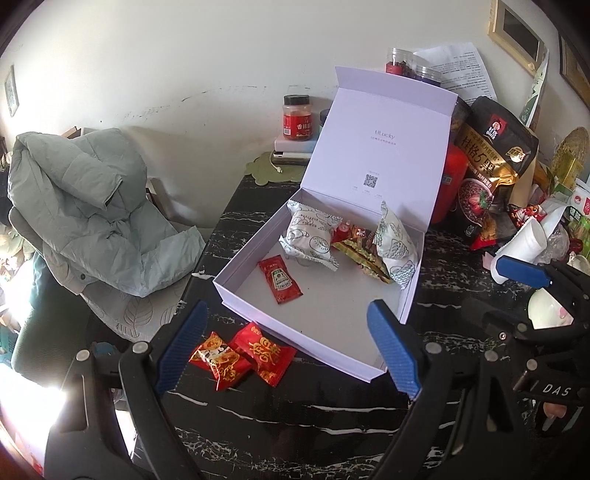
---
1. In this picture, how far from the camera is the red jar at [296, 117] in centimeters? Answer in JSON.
{"answer_cm": 46.3}
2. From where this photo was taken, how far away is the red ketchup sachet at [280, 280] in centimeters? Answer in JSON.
{"answer_cm": 31.5}
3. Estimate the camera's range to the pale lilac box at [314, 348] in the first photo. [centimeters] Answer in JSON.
{"answer_cm": 22.4}
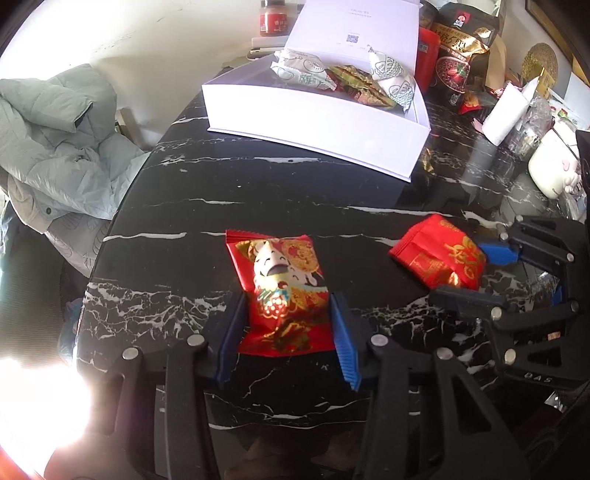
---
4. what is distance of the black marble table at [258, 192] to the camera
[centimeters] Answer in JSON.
{"answer_cm": 17.7}
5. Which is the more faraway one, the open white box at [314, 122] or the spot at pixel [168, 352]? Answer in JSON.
{"answer": "open white box at [314, 122]"}
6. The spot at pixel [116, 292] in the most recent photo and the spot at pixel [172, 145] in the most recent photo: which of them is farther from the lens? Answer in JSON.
{"answer": "spot at pixel [172, 145] in the most recent photo"}
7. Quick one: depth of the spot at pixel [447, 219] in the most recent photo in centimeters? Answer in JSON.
{"answer_cm": 16.4}
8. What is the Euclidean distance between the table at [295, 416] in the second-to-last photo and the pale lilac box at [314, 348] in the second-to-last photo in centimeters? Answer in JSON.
{"answer_cm": 9.0}
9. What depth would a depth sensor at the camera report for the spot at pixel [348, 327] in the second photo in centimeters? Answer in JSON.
{"answer_cm": 8.7}
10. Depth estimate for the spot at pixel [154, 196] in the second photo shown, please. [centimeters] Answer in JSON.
{"answer_cm": 17.7}
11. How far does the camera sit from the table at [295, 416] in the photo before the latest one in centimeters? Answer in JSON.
{"answer_cm": 19.7}
